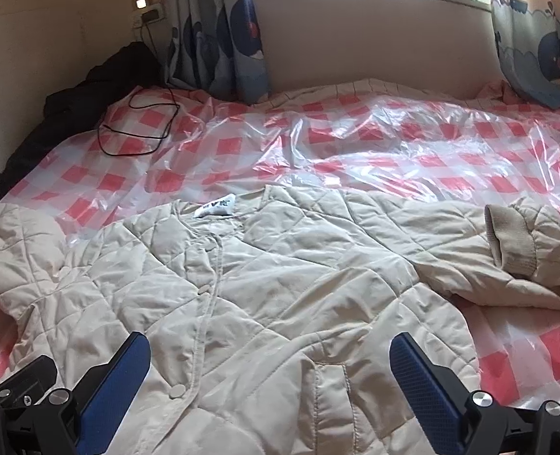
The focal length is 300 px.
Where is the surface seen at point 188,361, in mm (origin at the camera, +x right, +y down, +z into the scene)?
(-76, 111, 223)

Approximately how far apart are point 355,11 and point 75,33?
1.040m

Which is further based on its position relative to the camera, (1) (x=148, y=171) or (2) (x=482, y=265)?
(1) (x=148, y=171)

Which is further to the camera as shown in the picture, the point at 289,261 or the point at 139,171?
the point at 139,171

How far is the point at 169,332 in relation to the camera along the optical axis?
0.810 feet

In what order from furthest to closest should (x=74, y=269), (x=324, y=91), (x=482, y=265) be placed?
(x=324, y=91), (x=74, y=269), (x=482, y=265)

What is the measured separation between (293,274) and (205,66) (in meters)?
0.816

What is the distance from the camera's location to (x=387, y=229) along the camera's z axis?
0.350m

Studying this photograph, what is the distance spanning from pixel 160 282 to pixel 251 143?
0.417 meters

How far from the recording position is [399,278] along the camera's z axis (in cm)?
27.1

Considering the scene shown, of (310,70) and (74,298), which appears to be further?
(310,70)

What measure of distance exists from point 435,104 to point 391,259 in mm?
599

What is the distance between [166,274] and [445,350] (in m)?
0.312

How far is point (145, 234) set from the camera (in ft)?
1.379

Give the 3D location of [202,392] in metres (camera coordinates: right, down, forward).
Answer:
(-0.059, 0.124, 0.197)

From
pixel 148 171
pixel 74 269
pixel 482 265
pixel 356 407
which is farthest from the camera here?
pixel 148 171

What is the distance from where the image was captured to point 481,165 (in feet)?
1.623

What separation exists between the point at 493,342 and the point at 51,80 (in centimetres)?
127.8

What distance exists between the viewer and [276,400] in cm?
15.7

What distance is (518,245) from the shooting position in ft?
0.834

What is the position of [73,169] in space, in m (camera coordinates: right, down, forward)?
(-0.486, -0.150, 0.578)

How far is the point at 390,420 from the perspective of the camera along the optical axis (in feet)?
0.570

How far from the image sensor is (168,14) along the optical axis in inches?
28.55
